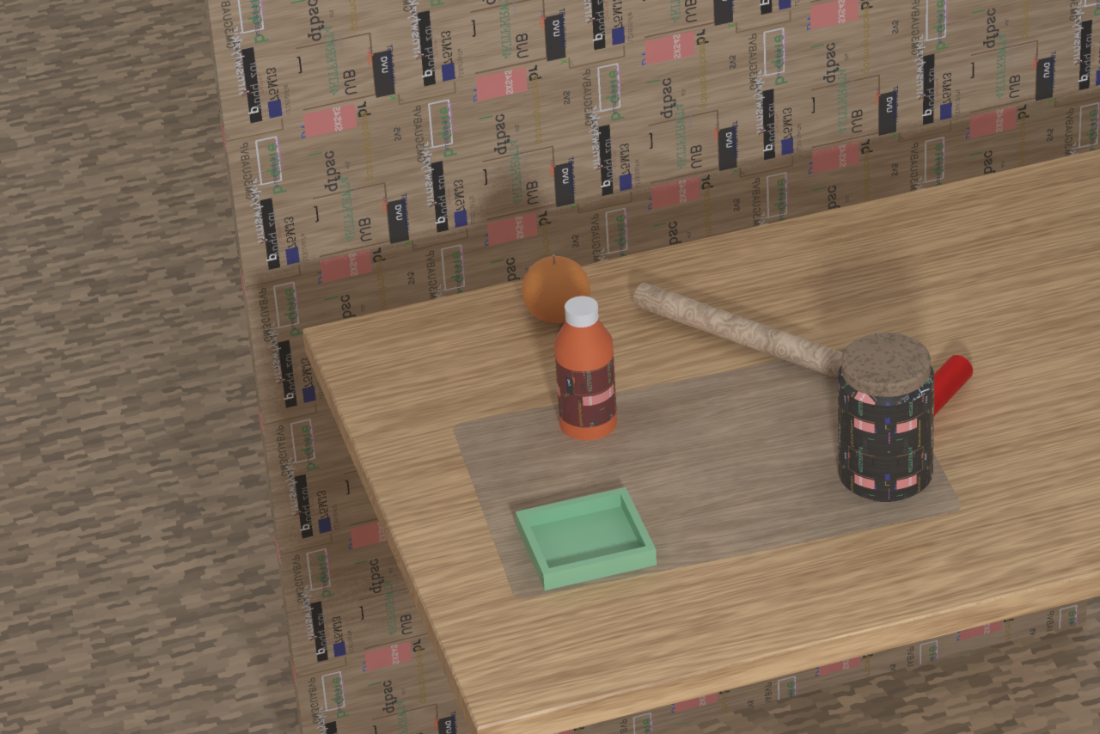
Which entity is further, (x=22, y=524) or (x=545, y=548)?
(x=22, y=524)

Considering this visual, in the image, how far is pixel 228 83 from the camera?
361.5 cm

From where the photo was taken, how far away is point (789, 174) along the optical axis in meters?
3.89

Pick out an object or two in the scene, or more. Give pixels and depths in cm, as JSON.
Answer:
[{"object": "bottle", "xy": [585, 373], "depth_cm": 328.9}]

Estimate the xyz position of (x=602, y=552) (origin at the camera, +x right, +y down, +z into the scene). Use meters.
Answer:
(0.047, 0.163, 3.203)

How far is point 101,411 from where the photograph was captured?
4.87 meters

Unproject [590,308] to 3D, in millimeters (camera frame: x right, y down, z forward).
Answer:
(37, -53, 3273)

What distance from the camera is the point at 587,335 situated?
3.28 m

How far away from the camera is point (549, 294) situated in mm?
3443

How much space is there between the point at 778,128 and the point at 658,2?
225 millimetres

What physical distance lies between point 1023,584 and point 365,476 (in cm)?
61.1

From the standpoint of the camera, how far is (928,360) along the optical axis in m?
3.18

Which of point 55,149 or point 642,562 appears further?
point 55,149

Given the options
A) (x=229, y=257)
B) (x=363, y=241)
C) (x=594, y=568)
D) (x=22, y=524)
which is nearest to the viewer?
(x=594, y=568)

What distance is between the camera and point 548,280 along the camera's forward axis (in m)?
3.44

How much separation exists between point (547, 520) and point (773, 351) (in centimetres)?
31.0

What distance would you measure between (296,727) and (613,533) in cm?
121.6

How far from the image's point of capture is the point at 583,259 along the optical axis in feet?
12.71
